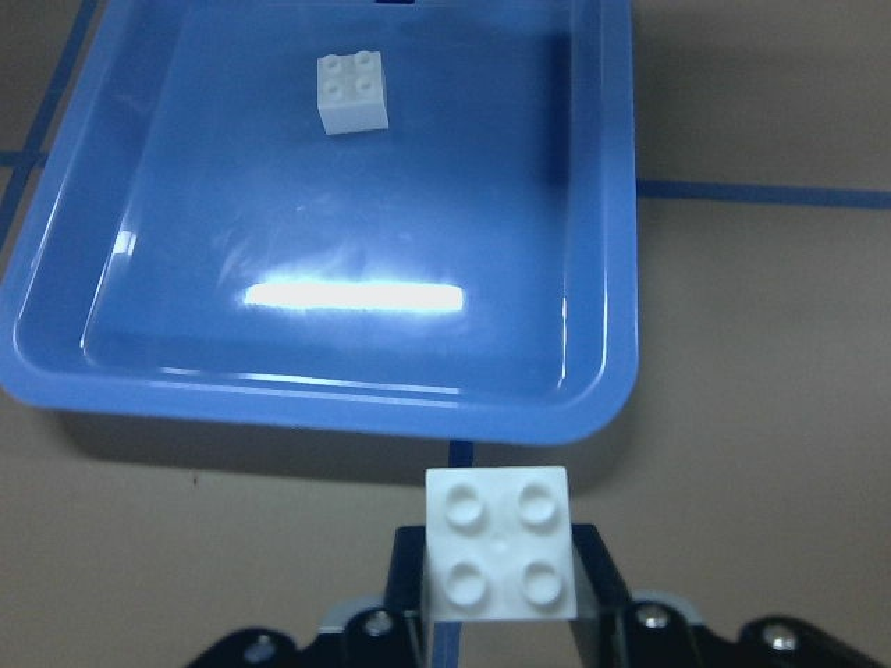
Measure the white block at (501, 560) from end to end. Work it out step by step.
True size ≈ 3.1 cm
Opposite edges: (501, 468), (501, 619)
Size in the image = 619 − 468 = 151 px
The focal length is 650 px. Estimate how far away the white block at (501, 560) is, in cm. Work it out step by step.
Distance = focal length × true size / size in the image = 650 × 3.1 / 151 = 13.3 cm
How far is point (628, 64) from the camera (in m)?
0.297
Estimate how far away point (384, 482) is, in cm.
26.3
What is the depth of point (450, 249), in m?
0.301
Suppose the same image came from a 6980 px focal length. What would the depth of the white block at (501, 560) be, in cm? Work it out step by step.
Distance = focal length × true size / size in the image = 6980 × 3.1 / 151 = 143.3 cm
